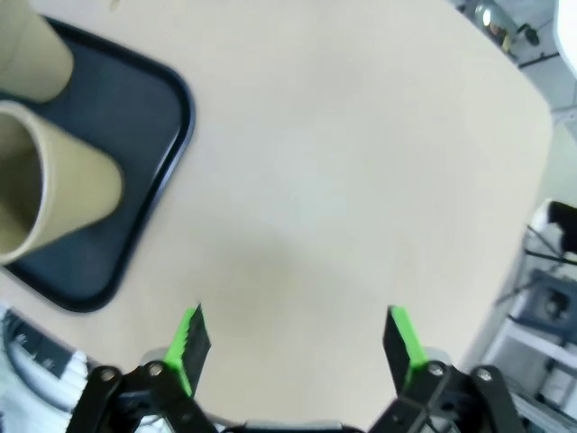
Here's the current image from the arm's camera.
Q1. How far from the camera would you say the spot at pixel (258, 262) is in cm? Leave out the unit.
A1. 31

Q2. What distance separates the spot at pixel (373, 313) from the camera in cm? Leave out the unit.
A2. 35

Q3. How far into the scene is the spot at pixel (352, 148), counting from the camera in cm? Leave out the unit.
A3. 32

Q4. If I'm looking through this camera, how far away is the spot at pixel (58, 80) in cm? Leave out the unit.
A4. 23

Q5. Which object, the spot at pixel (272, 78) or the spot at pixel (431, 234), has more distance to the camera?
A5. spot at pixel (431, 234)

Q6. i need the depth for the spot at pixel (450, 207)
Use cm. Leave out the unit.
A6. 35

